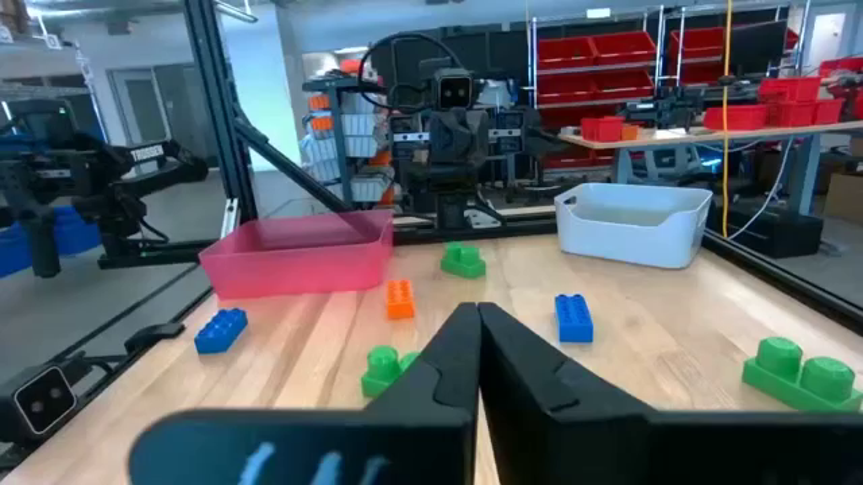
Operator: Would a gripper starting at the left edge of the image have more or less risk of hitting the small blue block located at (x=571, y=305) than one at the right edge?
Robot: less
Operator: If you kept only the pixel columns with index below width / 2, would the small blue block located at (x=571, y=305) still be visible?
Robot: no
